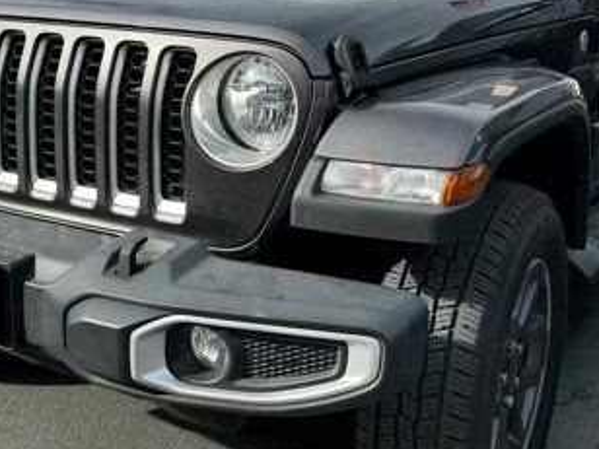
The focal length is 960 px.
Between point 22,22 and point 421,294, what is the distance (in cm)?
112

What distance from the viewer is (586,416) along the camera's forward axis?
10.1 feet

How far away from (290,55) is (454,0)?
2.33 feet

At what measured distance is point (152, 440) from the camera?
282 cm

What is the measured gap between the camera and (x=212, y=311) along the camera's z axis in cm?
179

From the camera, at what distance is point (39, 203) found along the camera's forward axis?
2.25 m

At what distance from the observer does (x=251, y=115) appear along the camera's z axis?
200 centimetres

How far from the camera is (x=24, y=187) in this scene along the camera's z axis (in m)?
2.27

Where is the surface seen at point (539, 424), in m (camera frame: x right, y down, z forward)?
(0.61, 0.51, 2.53)

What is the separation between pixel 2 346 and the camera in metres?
2.08

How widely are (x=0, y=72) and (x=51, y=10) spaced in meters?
0.21

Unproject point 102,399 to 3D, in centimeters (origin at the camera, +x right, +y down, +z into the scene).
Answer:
(-62, 55, 305)

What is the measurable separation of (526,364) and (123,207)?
42.2 inches

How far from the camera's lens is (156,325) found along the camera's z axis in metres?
1.82

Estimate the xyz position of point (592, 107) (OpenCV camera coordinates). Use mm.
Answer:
(995, -398, 3271)

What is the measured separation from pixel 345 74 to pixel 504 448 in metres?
1.03

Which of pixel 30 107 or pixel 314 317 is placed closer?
pixel 314 317

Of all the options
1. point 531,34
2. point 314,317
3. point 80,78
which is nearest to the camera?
point 314,317

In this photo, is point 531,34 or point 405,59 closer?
point 405,59

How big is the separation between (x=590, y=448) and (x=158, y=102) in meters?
1.69

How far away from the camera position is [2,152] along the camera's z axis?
2323mm

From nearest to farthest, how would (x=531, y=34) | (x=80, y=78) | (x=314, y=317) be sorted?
(x=314, y=317) → (x=80, y=78) → (x=531, y=34)
